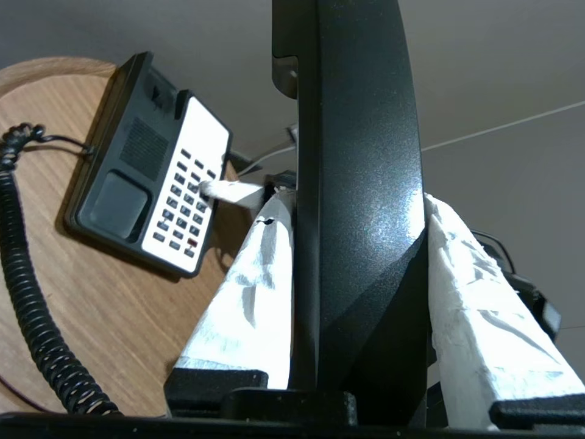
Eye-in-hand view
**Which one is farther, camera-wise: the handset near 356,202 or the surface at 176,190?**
The surface at 176,190

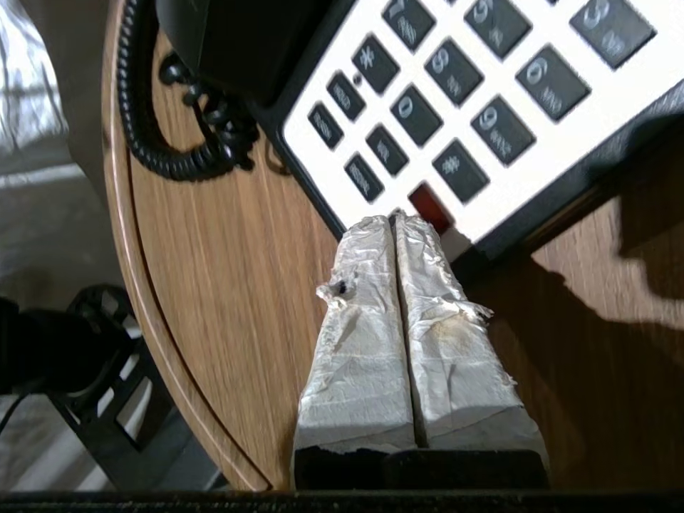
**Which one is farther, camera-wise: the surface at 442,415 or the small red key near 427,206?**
The small red key near 427,206

